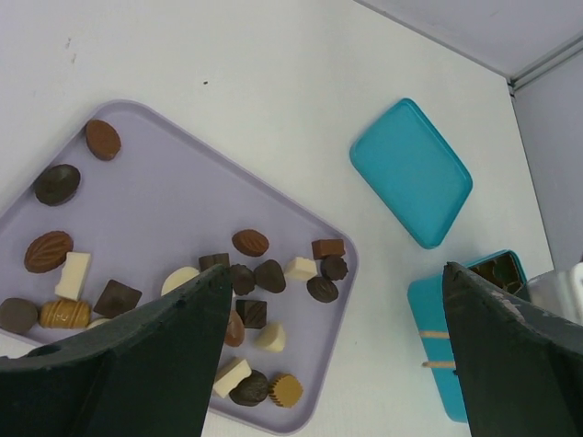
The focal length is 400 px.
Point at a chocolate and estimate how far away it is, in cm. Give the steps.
Position in the image: (57, 183)
Endpoints: (40, 201), (74, 167)
Apparent span = sqrt((74 - 40)^2 + (201 - 167)^2) = 48 px
True span: about 3.5 cm
Depth = focal length * true span / apparent span = 400 * 3.5 / 48 = 29.2 cm
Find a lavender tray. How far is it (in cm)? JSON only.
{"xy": [157, 211], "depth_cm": 36.2}
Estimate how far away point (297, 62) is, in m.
0.525
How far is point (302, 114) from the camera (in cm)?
50.2
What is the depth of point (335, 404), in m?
0.408
